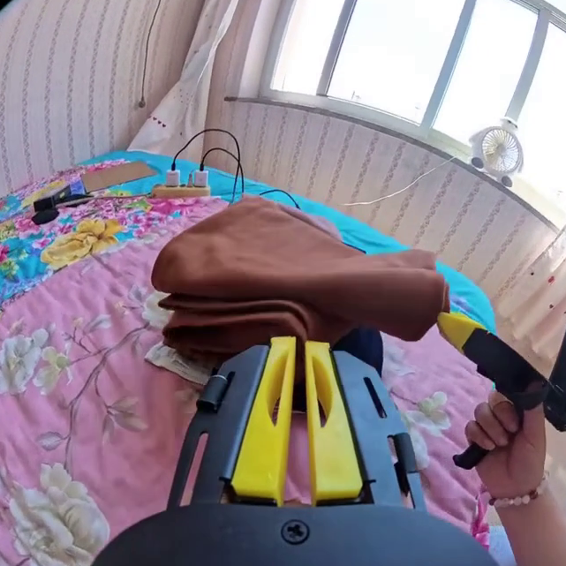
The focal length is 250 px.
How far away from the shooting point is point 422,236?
1.246 m

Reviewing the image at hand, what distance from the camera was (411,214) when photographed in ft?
4.051

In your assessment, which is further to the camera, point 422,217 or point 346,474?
point 422,217

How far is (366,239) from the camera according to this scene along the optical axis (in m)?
0.737

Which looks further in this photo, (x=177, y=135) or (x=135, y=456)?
(x=177, y=135)

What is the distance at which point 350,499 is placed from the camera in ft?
0.157

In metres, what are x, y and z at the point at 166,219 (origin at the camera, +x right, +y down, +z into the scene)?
(-0.332, -0.192, 0.677)

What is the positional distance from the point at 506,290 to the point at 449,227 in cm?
48.5

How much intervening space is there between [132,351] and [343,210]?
1.368 meters

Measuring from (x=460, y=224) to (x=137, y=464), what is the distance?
1502 millimetres

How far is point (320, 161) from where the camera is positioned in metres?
1.379

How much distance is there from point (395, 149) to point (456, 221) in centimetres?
48.5

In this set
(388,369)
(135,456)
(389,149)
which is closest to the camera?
(135,456)

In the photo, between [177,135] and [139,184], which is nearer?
[139,184]

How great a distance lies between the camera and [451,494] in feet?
0.681

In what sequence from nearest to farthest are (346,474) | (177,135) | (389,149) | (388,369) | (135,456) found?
(346,474), (135,456), (388,369), (389,149), (177,135)

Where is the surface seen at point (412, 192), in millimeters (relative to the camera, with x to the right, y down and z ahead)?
(663, -503, 1182)

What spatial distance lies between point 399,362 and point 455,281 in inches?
17.64

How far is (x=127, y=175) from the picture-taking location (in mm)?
948

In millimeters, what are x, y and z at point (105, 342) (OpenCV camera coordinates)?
(-272, 75, 318)

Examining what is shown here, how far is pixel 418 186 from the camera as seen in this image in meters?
1.152

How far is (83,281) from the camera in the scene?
16.68 inches

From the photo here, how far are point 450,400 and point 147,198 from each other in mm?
1005
